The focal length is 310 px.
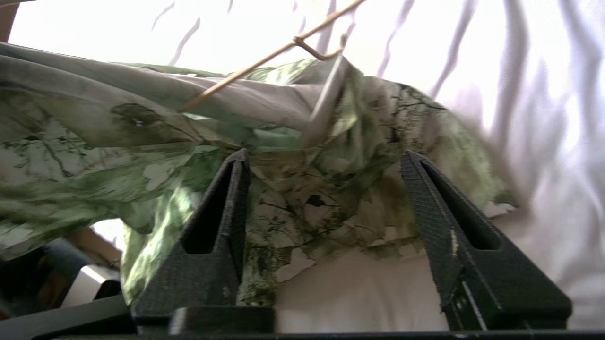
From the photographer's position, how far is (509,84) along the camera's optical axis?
30.8 centimetres

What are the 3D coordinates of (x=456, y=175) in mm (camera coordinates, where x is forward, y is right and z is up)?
(310, 158, -5)

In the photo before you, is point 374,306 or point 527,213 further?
point 374,306

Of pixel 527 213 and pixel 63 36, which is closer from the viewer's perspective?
pixel 527 213

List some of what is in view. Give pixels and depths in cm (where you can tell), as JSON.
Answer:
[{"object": "hanger", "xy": [264, 62]}, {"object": "shirt", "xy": [331, 198], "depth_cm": 35.3}]

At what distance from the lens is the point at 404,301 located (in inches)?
13.75

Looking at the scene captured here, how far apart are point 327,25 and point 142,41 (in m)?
0.345

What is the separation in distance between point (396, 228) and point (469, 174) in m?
0.096

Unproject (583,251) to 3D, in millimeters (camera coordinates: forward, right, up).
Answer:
(286, 268, -78)

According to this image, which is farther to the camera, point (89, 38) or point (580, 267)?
point (89, 38)

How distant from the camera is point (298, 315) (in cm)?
39.8

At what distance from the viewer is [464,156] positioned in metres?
0.308

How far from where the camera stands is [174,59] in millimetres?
496

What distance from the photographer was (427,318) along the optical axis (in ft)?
1.104

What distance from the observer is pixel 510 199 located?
29.8 cm

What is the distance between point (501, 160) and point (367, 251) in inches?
6.83

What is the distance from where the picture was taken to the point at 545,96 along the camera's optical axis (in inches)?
11.88

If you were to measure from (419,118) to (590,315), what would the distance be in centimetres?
23.0
